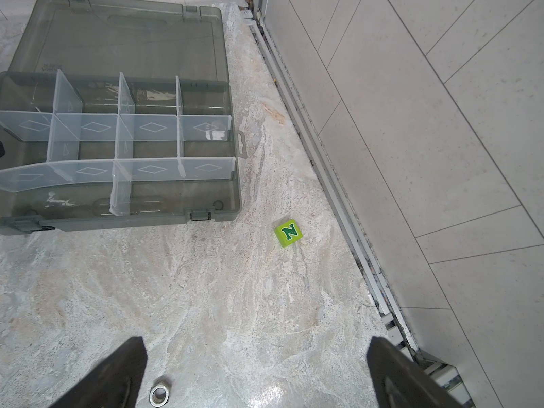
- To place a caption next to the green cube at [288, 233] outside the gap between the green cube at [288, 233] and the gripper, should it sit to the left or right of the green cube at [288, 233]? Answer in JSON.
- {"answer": "right"}
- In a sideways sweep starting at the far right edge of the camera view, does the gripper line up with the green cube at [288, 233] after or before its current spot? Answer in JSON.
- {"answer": "before"}
